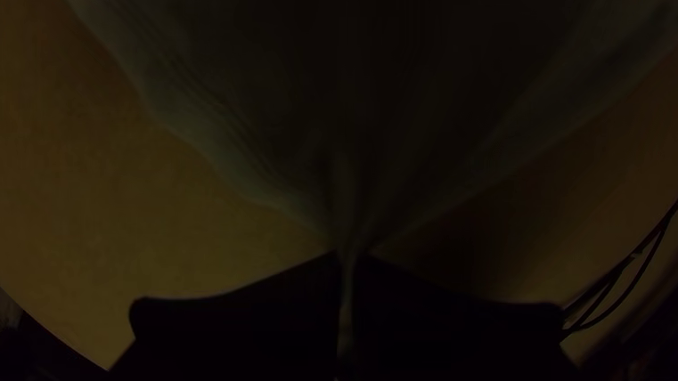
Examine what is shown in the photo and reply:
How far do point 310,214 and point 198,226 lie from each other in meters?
0.044

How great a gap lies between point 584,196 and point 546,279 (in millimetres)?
59

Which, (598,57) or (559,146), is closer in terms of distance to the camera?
(598,57)

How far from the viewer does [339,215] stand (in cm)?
9.7

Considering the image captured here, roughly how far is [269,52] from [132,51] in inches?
1.58

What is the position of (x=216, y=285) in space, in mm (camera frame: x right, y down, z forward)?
(-53, 42, 122)

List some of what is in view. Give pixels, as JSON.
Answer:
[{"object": "cloth", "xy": [356, 93]}]

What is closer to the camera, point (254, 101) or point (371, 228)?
point (254, 101)

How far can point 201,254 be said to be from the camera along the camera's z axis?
11.2 cm

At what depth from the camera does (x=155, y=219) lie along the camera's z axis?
10.2cm

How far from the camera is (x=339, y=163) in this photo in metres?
0.087

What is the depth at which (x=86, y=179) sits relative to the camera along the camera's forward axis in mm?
90

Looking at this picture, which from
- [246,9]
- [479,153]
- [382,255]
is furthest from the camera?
[382,255]

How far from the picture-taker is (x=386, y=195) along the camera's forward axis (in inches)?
3.68

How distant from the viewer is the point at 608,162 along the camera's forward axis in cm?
10.4

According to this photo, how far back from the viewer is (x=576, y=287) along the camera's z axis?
0.521ft

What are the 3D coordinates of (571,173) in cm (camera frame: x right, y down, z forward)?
(10.0, -0.6, 10.5)
